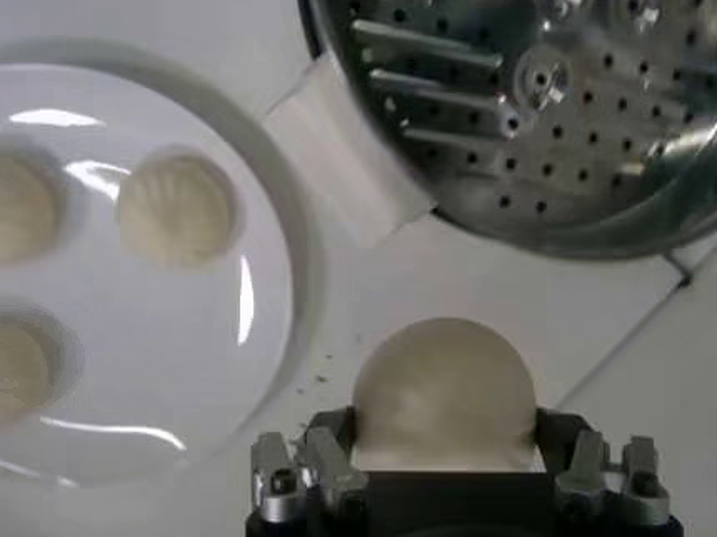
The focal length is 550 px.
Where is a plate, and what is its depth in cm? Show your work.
Position in the image: (170, 339)
Endpoints: (85, 70), (85, 484)
Size in the image = 484 - 70 = 414 px
True size ≈ 32.3 cm
Depth = focal length · true size / size in the image = 550 · 32.3 / 414 = 42.9 cm
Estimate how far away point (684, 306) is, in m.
0.552
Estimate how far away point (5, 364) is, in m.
0.406
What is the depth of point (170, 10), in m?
0.399
